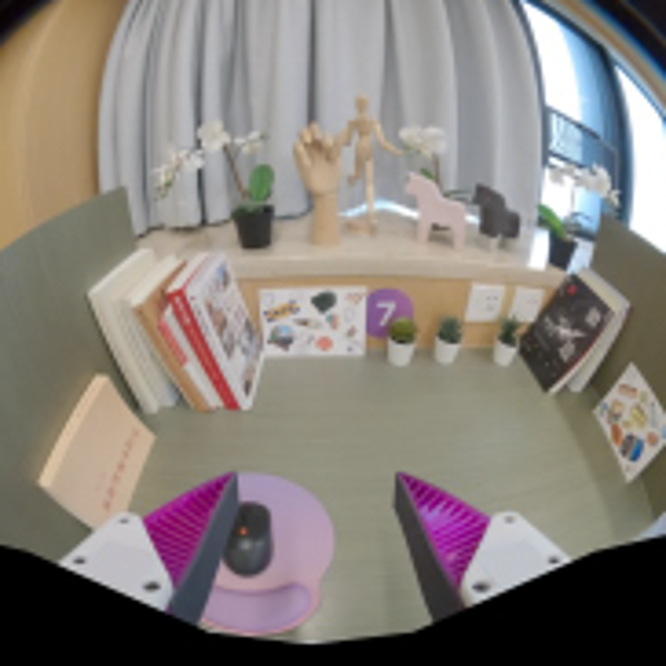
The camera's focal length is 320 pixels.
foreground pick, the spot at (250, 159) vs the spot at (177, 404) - The spot at (177, 404).
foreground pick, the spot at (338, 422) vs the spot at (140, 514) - The spot at (140, 514).
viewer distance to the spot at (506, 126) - 29 inches.
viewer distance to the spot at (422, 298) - 25 inches.
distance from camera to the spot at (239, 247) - 26 inches.
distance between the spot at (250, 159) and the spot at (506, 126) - 32 inches.
